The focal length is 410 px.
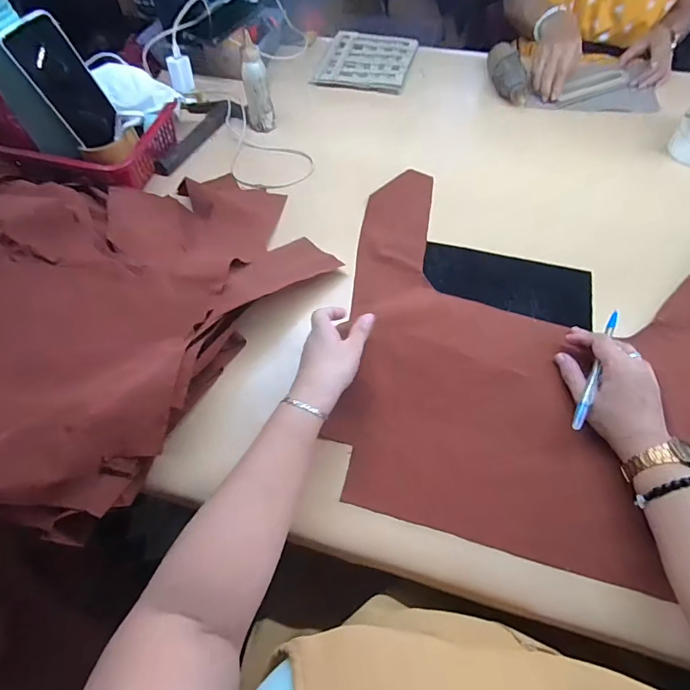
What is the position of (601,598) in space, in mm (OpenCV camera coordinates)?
(218, 216, 353)

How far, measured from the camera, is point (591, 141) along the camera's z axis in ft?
2.449

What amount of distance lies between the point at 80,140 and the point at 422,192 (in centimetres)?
48.8

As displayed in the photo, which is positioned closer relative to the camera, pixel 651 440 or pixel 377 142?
pixel 651 440

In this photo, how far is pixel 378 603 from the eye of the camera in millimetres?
390

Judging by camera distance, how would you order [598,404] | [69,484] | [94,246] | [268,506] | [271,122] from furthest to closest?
[271,122]
[94,246]
[598,404]
[69,484]
[268,506]

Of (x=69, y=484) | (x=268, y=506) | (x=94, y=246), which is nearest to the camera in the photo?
(x=268, y=506)

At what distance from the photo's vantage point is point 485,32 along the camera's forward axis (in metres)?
1.726

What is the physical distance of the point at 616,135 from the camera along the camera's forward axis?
72.8 centimetres

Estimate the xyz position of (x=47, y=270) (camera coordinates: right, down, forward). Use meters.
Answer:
(-0.354, -0.089, 0.493)

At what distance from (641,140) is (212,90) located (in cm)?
77.4

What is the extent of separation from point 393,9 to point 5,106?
1859 mm

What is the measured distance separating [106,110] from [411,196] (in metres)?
0.457

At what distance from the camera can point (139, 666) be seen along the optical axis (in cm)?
23.8

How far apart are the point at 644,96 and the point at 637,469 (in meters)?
0.676

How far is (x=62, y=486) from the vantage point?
39.0cm

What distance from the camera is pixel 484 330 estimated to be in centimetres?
50.7

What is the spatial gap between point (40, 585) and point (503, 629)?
55.5 cm

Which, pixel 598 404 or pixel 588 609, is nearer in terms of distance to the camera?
pixel 588 609

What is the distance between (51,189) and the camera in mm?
559

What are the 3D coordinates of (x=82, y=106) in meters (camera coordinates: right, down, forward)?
(-0.361, -0.328, 0.570)

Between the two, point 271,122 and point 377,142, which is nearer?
point 271,122

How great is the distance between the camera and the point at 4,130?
1.989ft
